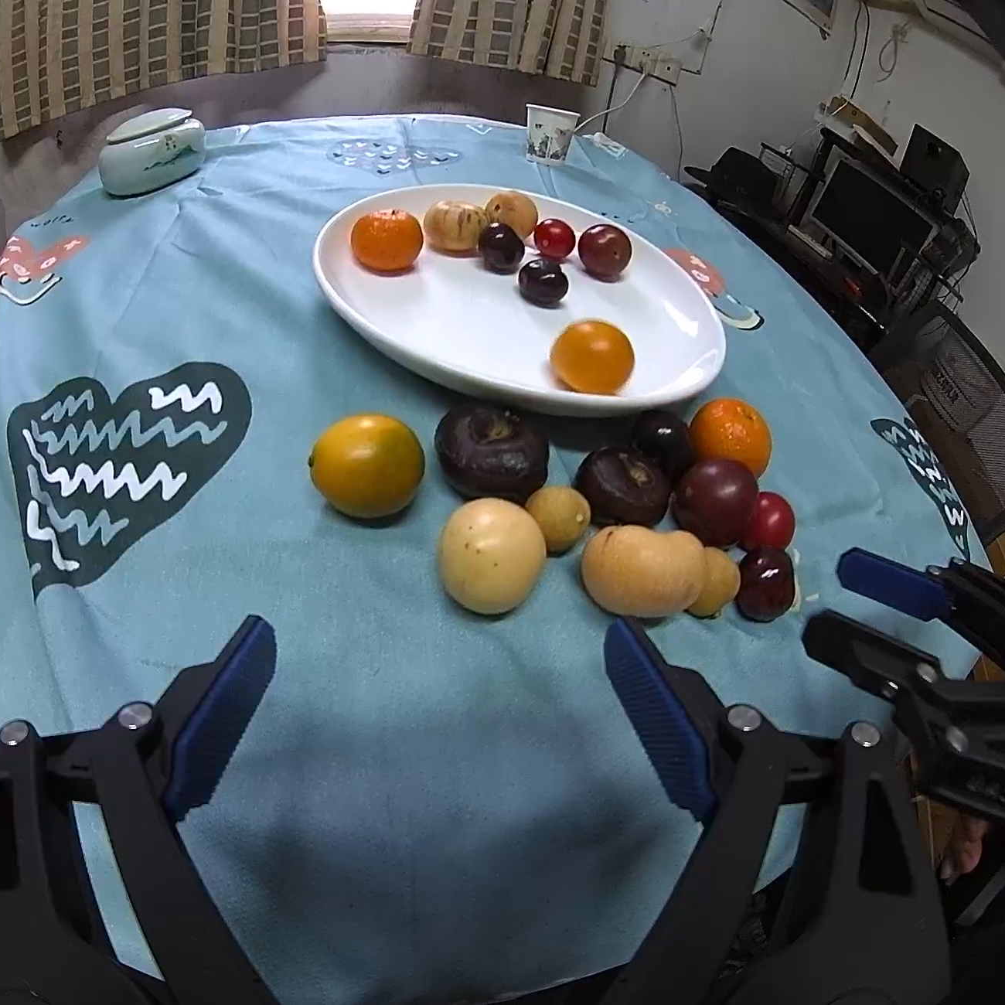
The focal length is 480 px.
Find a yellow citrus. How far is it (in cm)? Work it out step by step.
Location: (367, 465)
Edges: (313, 444), (418, 486)
Size in the image = sqrt((418 - 313)^2 + (486 - 444)^2) = 113 px
Physical size ≈ 4.1 cm
Distance = focal length * physical size / size in the image = 480 * 4.1 / 113 = 17.4 cm
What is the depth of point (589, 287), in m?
0.301
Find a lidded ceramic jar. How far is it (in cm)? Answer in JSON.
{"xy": [153, 151], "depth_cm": 34.8}
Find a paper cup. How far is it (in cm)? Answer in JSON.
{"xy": [551, 134], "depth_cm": 47.8}
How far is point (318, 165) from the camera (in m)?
0.433
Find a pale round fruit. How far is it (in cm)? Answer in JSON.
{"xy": [491, 565], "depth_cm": 14.3}
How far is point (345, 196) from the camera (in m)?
0.370
